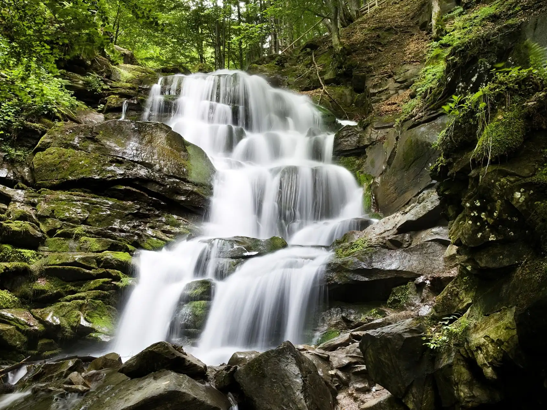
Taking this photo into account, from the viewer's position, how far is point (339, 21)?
2261cm

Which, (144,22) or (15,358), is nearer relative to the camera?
(144,22)

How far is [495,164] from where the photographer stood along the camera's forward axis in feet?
11.6

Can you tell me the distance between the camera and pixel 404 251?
23.1ft

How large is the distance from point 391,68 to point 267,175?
800cm

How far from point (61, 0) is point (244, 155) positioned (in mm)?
9481

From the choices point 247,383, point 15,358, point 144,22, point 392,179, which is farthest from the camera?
point 392,179

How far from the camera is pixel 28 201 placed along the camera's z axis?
9287mm

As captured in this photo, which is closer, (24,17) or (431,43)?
(24,17)

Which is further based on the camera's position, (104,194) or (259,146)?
(259,146)

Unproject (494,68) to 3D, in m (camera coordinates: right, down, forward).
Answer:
(2.83, -1.75, 4.47)

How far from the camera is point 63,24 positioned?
17.0ft

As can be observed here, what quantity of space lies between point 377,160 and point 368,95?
17.5 feet

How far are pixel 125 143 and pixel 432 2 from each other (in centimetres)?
1443

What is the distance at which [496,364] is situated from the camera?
2.93 metres

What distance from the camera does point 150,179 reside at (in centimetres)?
1089

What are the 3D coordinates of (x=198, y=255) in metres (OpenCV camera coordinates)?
(-1.93, 1.30, 9.19)

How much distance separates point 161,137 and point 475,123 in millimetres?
9964

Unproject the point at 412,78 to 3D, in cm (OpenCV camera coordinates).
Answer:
(571, -520, 1440)

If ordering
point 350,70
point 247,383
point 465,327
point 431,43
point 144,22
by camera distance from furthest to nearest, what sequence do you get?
point 350,70, point 431,43, point 144,22, point 247,383, point 465,327

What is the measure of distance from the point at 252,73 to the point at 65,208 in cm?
1509

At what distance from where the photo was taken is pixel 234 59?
29.5m

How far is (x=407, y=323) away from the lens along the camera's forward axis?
3.89 meters
